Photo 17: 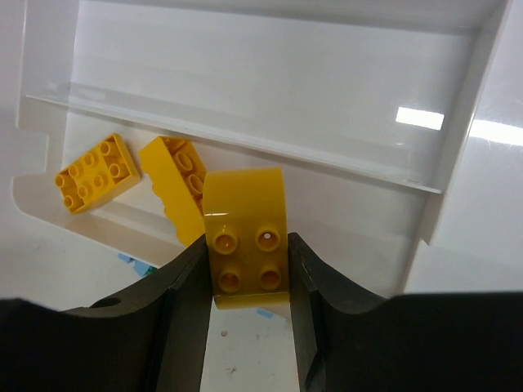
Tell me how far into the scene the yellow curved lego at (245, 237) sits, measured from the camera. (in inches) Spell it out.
Five inches
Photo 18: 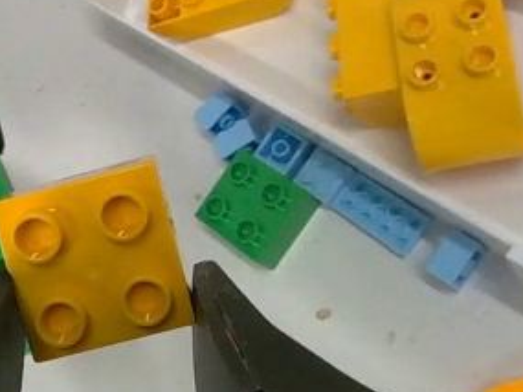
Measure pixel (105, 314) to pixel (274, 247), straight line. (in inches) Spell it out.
Six inches
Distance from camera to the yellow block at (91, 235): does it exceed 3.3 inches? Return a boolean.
True
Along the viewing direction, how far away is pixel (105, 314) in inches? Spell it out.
Five inches
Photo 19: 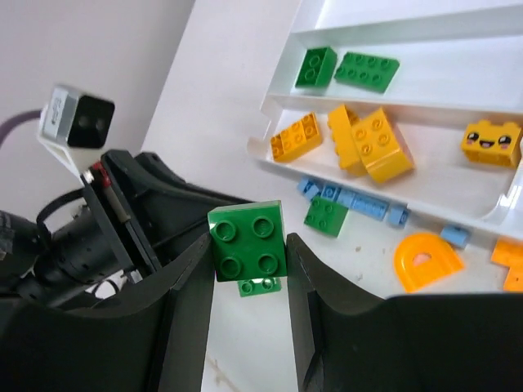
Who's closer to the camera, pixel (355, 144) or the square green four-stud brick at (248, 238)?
The square green four-stud brick at (248, 238)
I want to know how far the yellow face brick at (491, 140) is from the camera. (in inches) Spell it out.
Eight inches
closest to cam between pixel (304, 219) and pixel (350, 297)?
Pixel (350, 297)
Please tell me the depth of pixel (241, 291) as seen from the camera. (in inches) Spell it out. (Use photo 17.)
Five inches
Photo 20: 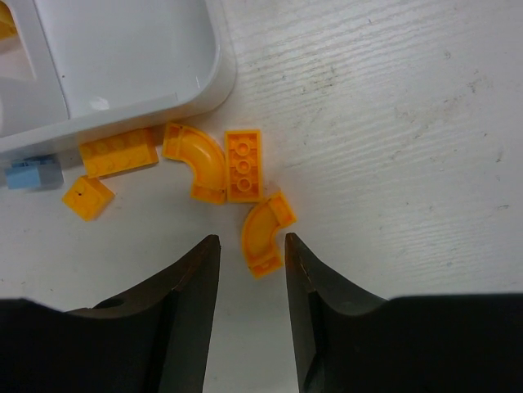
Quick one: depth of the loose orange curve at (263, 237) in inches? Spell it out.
Six inches
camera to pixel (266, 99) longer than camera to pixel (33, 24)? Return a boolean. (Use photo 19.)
False
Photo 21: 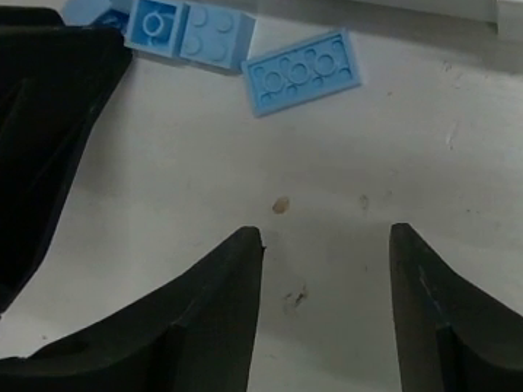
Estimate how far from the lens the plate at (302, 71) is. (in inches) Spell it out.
Six inches
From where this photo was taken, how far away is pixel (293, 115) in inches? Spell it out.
Six inches
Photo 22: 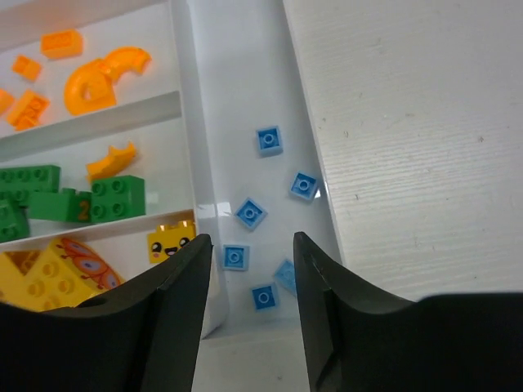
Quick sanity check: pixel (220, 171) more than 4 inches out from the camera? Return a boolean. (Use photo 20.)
True
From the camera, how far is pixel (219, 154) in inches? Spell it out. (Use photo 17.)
Eight inches
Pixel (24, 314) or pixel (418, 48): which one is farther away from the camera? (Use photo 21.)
Pixel (24, 314)
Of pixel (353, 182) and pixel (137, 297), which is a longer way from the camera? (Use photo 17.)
Pixel (353, 182)
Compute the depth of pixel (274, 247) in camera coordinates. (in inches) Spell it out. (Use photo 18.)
Eleven inches
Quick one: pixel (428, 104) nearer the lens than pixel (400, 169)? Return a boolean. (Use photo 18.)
True
